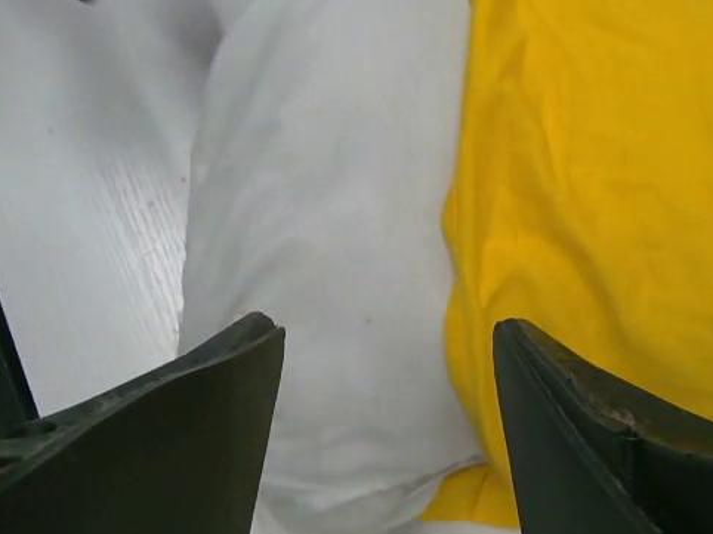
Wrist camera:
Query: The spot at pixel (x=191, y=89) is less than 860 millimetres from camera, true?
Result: yes
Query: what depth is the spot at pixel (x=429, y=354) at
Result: 225 millimetres
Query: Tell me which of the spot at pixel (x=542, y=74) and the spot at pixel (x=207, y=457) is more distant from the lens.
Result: the spot at pixel (x=542, y=74)
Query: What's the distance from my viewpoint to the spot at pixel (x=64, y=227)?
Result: 414 millimetres
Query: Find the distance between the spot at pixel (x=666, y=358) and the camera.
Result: 204 millimetres
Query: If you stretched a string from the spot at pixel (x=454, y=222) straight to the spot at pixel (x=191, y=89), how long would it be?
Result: 286 millimetres
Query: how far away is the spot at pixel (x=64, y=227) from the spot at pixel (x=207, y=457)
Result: 366 millimetres
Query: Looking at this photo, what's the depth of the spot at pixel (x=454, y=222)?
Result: 213 millimetres
